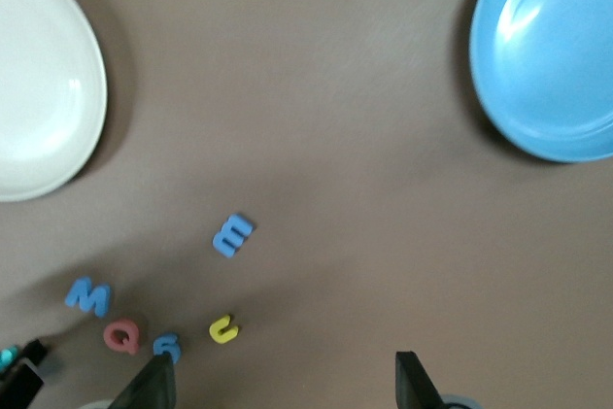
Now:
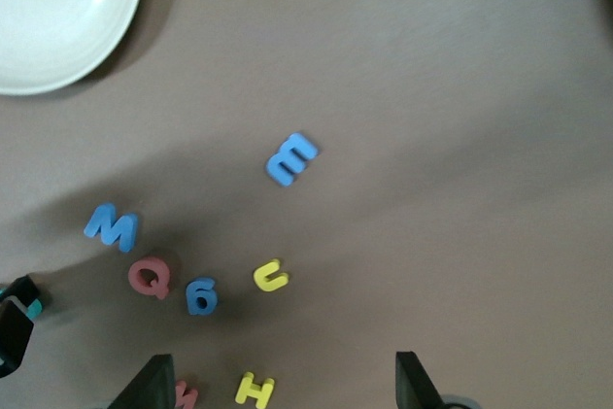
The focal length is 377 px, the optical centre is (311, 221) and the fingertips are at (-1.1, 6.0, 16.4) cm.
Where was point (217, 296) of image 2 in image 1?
[180, 349]
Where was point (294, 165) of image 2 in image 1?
[235, 240]
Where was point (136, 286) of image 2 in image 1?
[110, 344]
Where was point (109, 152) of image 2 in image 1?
[84, 236]
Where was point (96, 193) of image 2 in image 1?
[74, 270]
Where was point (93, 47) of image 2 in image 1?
[70, 158]
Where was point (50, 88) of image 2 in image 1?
[39, 192]
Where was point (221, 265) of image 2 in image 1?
[181, 323]
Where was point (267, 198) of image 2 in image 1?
[215, 267]
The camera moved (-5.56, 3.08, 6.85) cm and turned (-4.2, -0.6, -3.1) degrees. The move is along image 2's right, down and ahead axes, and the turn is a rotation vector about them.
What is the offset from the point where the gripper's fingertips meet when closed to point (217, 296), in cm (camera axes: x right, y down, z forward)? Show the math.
Match in image 1: (180, 349)
Lens distortion: small
Without the rotation = (180, 349) rotated by (4.2, 0.6, 3.1) degrees = (181, 312)
Parallax in x = 181 - 217 = -36 px
Pixels from centre = 181 - 311 = -130 px
Depth = (focal length × move right - pixels from centre × move ahead) / parallax = (377 × (-5.56) - (-130) × 6.85) / (-36) = (-2096.12 - (-890.5)) / (-36) = -1205.62 / (-36) = 33.5 cm
Right of the camera = (x - centre x) × depth / focal length = (217 - 311) × 33.5 / 377 = -8.4 cm
Down from the camera = (y - centre y) × depth / focal length = (296 - 221) × 33.5 / 377 = 6.7 cm
From the fingertips = (right, down, depth) - fingertips = (-8.4, 6.7, 33.5) - (-1.1, 6.0, 16.4) = (-7.3, 0.7, 17.1) cm
Between the fingers? no
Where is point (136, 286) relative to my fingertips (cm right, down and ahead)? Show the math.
Match in image 1: (110, 344)
Lens distortion: small
Without the rotation = (110, 344) rotated by (4.2, 0.6, 3.1) degrees = (113, 303)
Parallax in x = 113 - 136 = -23 px
Pixels from centre = 113 - 311 = -198 px
Depth = (focal length × move right - pixels from centre × move ahead) / parallax = (377 × (-5.56) - (-198) × 6.85) / (-23) = (-2096.12 - (-1356.3)) / (-23) = -739.82 / (-23) = 32.2 cm
Right of the camera = (x - centre x) × depth / focal length = (136 - 311) × 32.2 / 377 = -14.9 cm
Down from the camera = (y - centre y) × depth / focal length = (286 - 221) × 32.2 / 377 = 5.6 cm
From the fingertips = (right, down, depth) - fingertips = (-14.9, 5.6, 32.2) - (-1.1, 6.0, 16.4) = (-13.8, -0.4, 15.8) cm
Between the fingers? no
